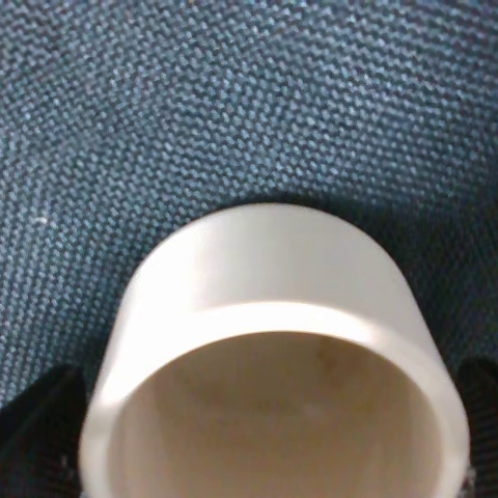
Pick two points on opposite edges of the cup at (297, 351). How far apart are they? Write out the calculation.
Physical span ~ 4.8 cm
Opposite edges: (106, 351), (437, 351)
Span in the image = 437 - 106 = 331 px
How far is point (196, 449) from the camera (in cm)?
11.4
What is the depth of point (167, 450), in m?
0.109
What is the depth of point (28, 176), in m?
0.109
